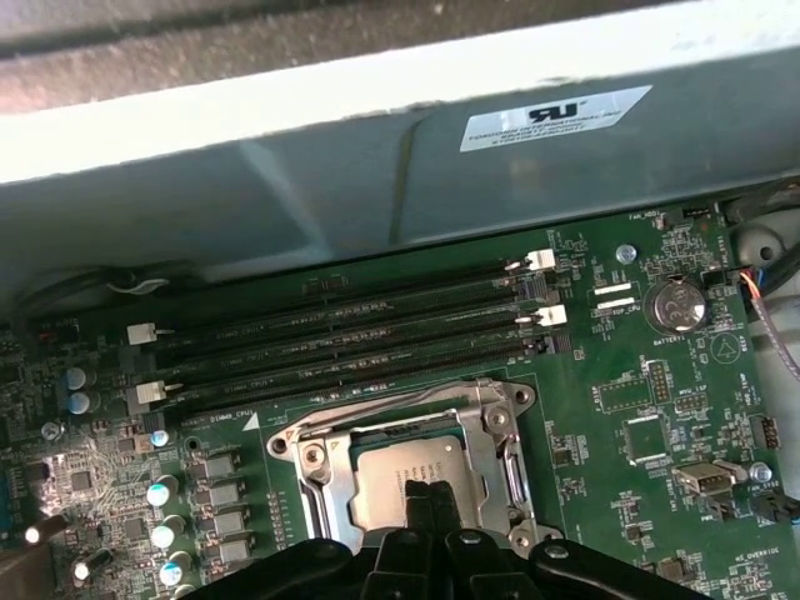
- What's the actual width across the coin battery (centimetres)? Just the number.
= 2.3
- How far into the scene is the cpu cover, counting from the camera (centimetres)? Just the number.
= 17.9
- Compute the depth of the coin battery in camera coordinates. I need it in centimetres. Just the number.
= 18.9
